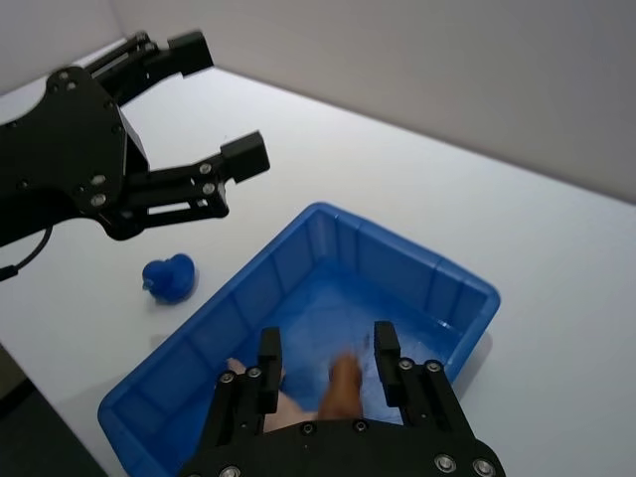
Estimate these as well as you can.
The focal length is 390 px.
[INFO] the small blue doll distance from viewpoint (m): 0.379
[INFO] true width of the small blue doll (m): 0.052
